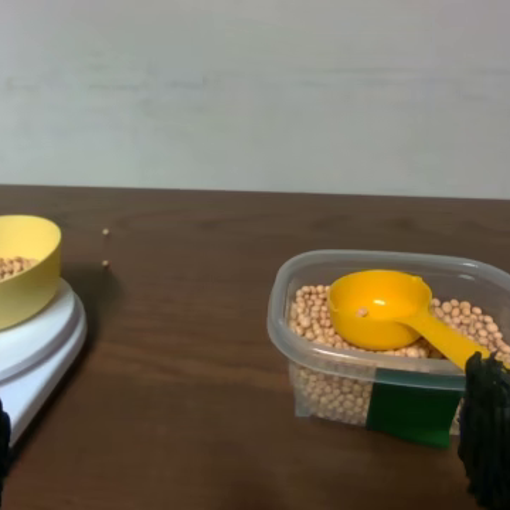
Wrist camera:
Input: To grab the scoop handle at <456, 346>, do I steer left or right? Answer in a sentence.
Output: The side of the gripper that the scoop handle at <456, 346> is on is the right.
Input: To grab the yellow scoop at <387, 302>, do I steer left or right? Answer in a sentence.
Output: The side of the gripper that the yellow scoop at <387, 302> is on is the right.
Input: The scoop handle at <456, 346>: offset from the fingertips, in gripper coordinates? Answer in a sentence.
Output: In the tool frame, the offset from the fingertips to the scoop handle at <456, 346> is 0.124 m right, 0.074 m down and 0.128 m forward.
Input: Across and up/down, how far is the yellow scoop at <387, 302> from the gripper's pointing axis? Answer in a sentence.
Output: Aligning the claw with the yellow scoop at <387, 302> in gripper coordinates takes 0.111 m right and 0.088 m down.
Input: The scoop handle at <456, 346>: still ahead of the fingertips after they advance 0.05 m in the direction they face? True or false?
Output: true
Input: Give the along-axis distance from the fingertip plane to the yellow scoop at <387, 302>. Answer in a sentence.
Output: For the fingertips to be even with the yellow scoop at <387, 302>, the arm must advance 0.197 m.
